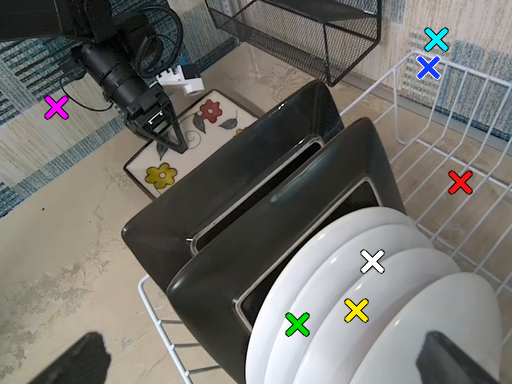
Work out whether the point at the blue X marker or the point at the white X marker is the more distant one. The point at the blue X marker
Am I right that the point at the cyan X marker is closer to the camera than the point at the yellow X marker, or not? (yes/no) No
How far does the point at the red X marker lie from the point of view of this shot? Approximately 17.1 in
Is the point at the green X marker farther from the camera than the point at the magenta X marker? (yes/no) No
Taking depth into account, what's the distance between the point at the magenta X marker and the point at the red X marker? Approximately 28.6 in
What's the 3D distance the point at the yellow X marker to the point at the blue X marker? Approximately 17.5 in
